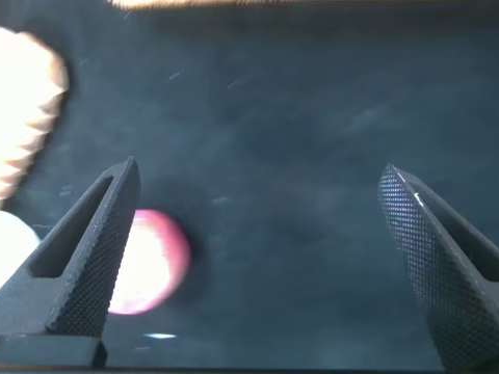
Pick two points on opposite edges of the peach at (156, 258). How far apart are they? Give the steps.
Real size ≈ 7.1 cm
Edge pixels: (141, 313), (168, 216)
Apparent size = √((168 - 141)² + (313 - 216)²) = 101 px
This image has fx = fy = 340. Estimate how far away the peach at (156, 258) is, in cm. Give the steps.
Distance = focal length × real size / apparent size = 340 × 7.1 / 101 = 23.9 cm
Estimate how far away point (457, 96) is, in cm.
22.2
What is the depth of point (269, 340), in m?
0.286
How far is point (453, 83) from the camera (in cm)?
22.1
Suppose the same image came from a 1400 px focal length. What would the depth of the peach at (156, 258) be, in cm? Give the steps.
Distance = focal length × real size / apparent size = 1400 × 7.1 / 101 = 98.4 cm
